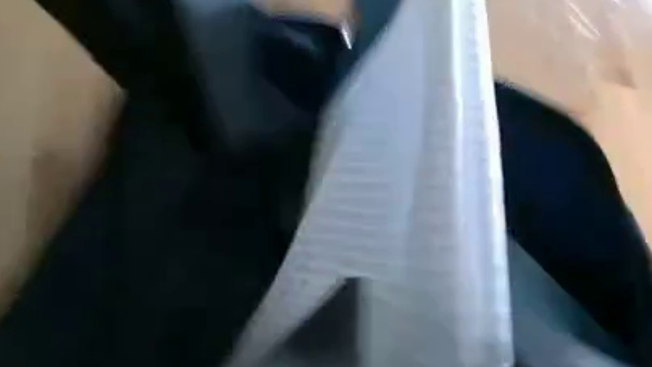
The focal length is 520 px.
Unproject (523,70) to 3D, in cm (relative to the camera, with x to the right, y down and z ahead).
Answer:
(12.3, -7.0, 32.0)

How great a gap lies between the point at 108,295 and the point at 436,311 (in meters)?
0.148

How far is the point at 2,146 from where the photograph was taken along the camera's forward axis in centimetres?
21.7

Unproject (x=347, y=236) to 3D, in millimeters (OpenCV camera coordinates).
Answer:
(4, 10, 101)

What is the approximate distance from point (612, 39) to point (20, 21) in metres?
0.358

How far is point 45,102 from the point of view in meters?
0.230

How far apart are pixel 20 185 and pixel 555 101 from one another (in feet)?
0.940

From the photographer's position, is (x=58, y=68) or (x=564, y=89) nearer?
(x=58, y=68)

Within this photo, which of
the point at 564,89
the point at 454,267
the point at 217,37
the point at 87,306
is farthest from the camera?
the point at 564,89

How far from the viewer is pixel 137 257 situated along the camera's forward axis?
0.650ft

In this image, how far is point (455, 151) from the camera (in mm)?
94

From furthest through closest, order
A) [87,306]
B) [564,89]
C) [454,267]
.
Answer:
[564,89] → [87,306] → [454,267]

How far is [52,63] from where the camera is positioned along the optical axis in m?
0.239

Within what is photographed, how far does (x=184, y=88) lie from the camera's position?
11.5 cm

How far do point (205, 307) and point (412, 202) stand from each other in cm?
12.0

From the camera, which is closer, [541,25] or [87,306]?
[87,306]

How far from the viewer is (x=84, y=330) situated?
0.617ft

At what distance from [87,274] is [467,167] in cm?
15.9

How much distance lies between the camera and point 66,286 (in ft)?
0.642

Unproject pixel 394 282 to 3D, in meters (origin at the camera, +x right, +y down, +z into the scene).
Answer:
(0.012, 0.017, 0.091)

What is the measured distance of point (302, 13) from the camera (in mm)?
291

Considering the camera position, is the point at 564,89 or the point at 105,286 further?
the point at 564,89
